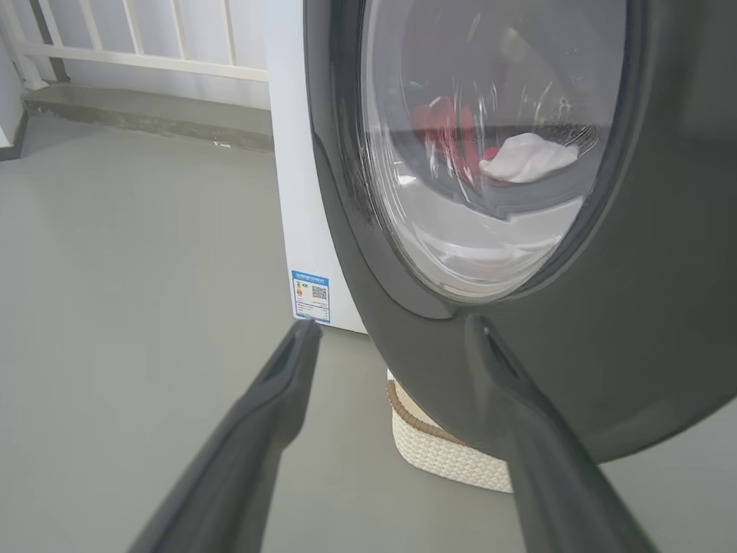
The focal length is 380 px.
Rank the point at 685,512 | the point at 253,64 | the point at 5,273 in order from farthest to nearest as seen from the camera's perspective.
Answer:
the point at 253,64 > the point at 5,273 > the point at 685,512

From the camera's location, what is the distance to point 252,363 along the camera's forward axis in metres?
0.653

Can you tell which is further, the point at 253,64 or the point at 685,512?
the point at 253,64

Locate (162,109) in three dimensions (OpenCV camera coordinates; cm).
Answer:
(-62.2, -50.4, 113.3)

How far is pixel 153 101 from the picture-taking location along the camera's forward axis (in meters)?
1.164

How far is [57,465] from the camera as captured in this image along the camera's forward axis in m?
0.513

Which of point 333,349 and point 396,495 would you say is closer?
point 396,495

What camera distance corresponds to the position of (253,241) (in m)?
0.877

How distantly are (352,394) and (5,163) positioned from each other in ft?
4.072

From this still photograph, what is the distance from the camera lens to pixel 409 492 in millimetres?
501

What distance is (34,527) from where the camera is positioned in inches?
18.05

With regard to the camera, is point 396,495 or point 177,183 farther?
point 177,183

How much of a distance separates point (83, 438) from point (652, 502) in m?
0.799

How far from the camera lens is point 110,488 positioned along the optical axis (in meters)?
0.496

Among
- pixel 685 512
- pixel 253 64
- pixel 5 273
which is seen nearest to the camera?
pixel 685 512

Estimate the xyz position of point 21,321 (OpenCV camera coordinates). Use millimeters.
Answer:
(-629, 82, 689)

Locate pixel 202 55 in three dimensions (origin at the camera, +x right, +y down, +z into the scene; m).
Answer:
(-0.461, -0.612, 1.028)

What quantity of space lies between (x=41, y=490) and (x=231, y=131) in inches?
36.20

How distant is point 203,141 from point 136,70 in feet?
0.991

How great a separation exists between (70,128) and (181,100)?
15.86 inches

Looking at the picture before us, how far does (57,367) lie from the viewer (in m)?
0.624

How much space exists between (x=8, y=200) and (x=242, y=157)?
58.9cm

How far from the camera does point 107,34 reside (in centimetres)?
103.2
